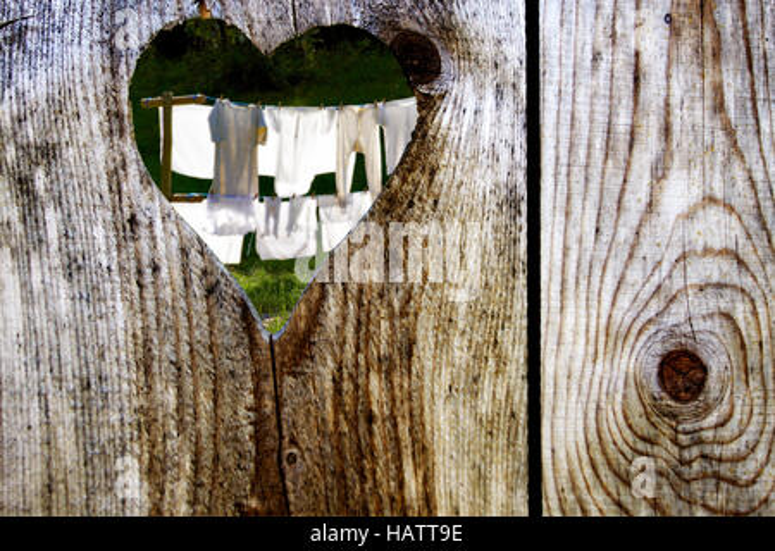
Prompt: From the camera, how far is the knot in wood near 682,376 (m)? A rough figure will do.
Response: 0.43 meters

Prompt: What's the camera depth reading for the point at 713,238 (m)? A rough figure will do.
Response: 0.43 meters

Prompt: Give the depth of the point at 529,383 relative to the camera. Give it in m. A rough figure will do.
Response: 0.43 meters

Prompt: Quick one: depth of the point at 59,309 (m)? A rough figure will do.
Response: 0.43 meters

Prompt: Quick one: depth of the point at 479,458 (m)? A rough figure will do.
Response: 0.44 meters

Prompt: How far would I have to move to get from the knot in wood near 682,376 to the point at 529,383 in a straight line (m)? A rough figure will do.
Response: 0.06 meters

